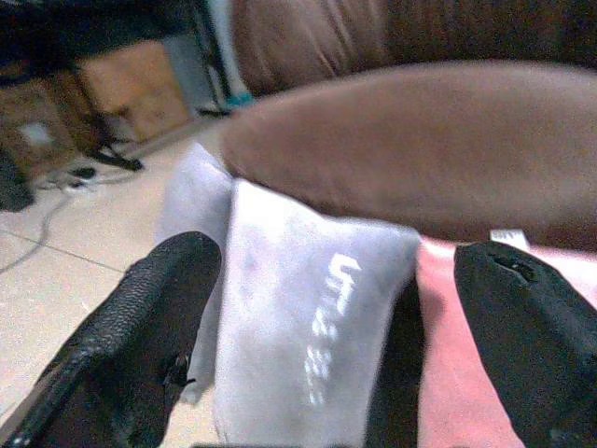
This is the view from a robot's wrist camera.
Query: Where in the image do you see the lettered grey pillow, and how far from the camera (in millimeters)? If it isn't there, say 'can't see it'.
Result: (308, 328), 369 millimetres
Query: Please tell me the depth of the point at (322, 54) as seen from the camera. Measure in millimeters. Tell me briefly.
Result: The camera is 787 millimetres from the point at (322, 54).
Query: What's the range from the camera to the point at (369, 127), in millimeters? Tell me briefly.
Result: About 477 millimetres from the camera.
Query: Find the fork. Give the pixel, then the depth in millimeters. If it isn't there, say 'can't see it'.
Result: can't see it
